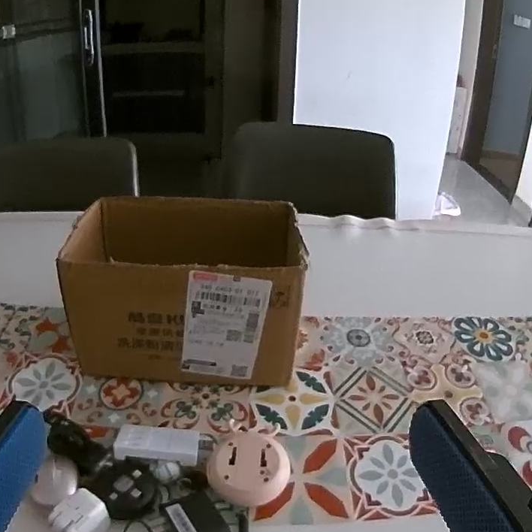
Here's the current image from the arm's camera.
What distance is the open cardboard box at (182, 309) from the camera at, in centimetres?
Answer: Maybe 44.0cm.
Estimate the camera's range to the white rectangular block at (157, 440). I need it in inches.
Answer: Maybe 15.9in.
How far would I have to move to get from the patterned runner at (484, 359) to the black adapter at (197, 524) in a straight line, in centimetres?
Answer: Around 41.4cm, point to point.
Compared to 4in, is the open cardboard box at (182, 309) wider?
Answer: Yes
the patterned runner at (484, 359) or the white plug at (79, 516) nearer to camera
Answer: The white plug is the nearer one.
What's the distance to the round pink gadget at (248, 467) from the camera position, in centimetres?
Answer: Estimated at 37.1cm.
